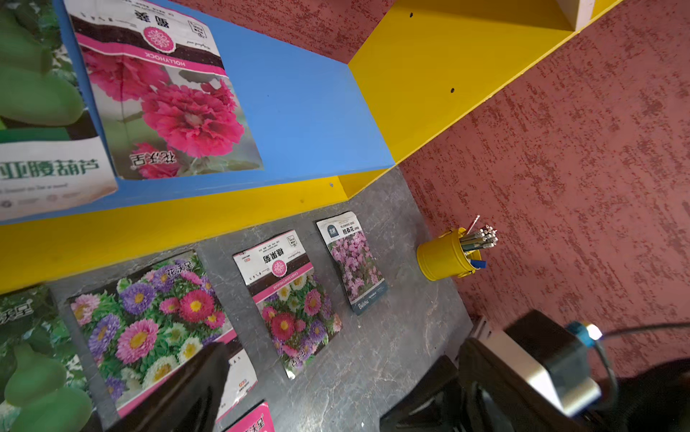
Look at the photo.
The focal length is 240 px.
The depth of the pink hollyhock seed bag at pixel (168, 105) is 20.1 cm.
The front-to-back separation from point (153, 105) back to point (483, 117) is 43.7 cm.
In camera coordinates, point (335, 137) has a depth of 34.0 cm.
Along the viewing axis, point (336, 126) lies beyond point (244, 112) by 9.9 cm.
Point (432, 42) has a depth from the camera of 35.4 cm.
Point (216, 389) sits 8.8 cm from the camera.
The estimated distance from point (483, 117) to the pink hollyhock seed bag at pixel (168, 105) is 68.4 cm.
